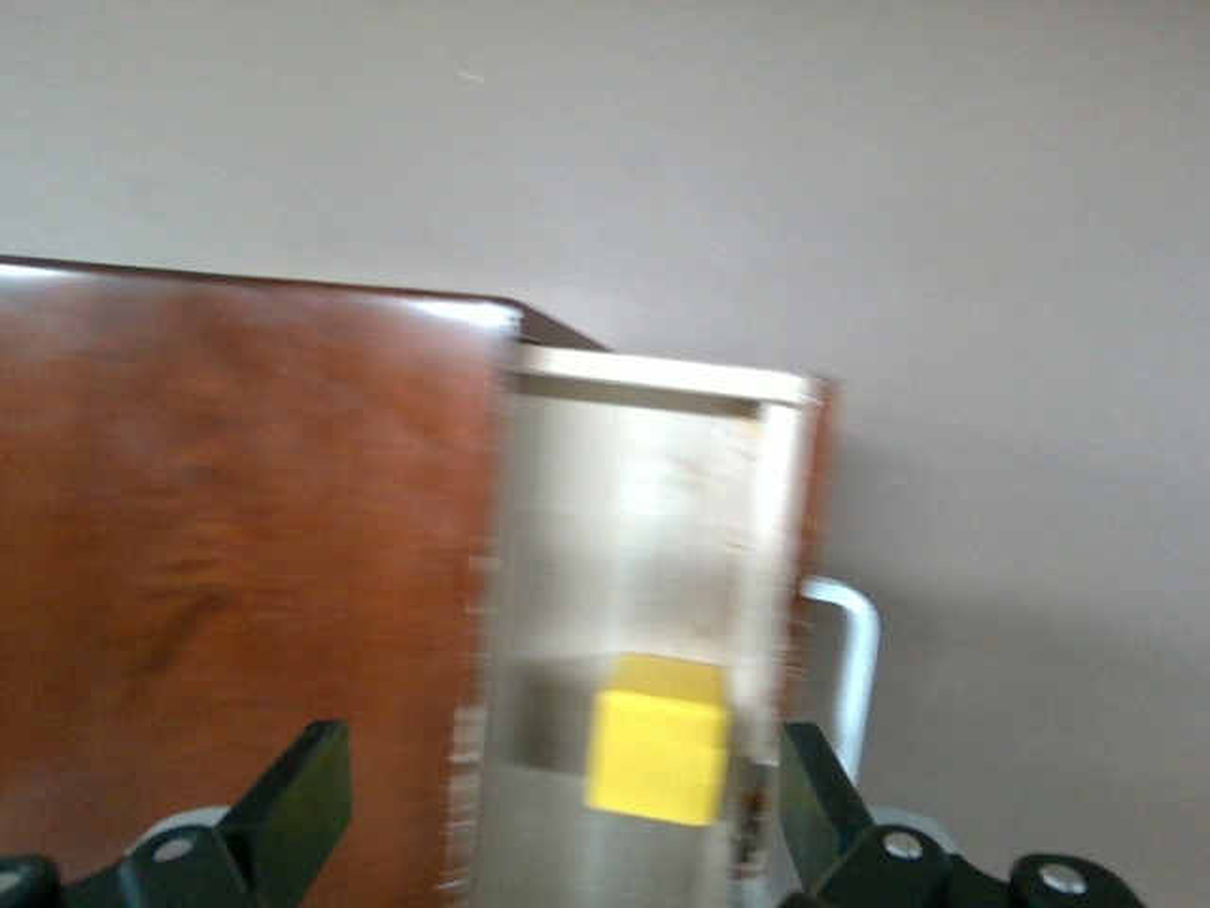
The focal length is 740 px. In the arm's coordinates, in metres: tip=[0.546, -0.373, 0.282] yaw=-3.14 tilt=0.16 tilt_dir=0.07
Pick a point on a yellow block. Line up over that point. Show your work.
Yellow block: pixel (656, 748)
Spot straight below the gripper: (642, 571)
Offset right in the picture ≈ 0.011 m
Offset up in the picture ≈ -0.054 m
Picture right, in the arm's axes = (cos(yaw), sin(yaw)) = (cos(-3.14), sin(-3.14)) = (-1.000, -0.002)
Picture up, in the arm's axes = (-sin(yaw), cos(yaw)) = (0.002, -1.000)
Move = offset right × picture right + offset up × picture up = 0.011 × (-1.000, -0.002) + (-0.054) × (0.002, -1.000) = (-0.011, 0.054) m
Target = tip + move = (0.546, -0.373) + (-0.011, 0.054) = (0.535, -0.319) m
Distance to move = √((-0.011)² + 0.054²) = 0.055 m
Lined up already (within 0.02 m)? 0.055 ≥ 0.02, so no
